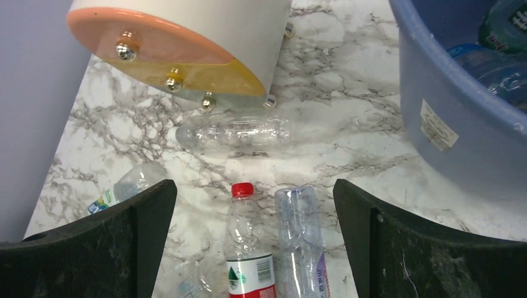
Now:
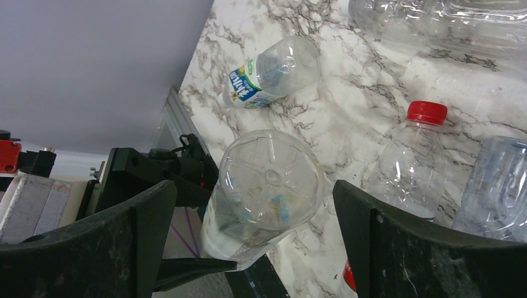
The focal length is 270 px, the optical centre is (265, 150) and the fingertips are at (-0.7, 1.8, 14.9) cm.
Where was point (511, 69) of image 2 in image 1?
[274, 154]
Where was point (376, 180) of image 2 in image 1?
[233, 248]
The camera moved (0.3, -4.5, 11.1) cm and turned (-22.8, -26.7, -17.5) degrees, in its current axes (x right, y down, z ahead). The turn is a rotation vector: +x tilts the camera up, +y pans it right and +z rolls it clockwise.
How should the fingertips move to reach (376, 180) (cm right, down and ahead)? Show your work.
In image 1: (233, 248)
Lens distortion: small
Corrected for the turn = (233, 248) rotated by (22.8, 26.7, 17.5) degrees = (349, 144)
Parallax in y = 144 − 180 = -36 px
Pixels from centre = 144 − 150 = -6 px
Depth = (focal length × move down − pixels from centre × move ahead) / parallax = (270 × (-4.5) − (-6) × 11.1) / (-36) = (-1215 − (-66.6)) / (-36) = -1148.4 / (-36) = 31.9 cm
Right of the camera = (x − centre x) × depth / focal length = (376 − 265) × 31.9 / 270 = 13.1 cm
Down from the camera = (y − centre y) × depth / focal length = (180 − 150) × 31.9 / 270 = 3.5 cm
From the fingertips = (right, down, depth) − fingertips = (13.1, 3.5, 31.9) − (-0.7, 1.8, 14.9) = (13.8, 1.7, 17.0) cm
Would closing now pinch that exact spot? no
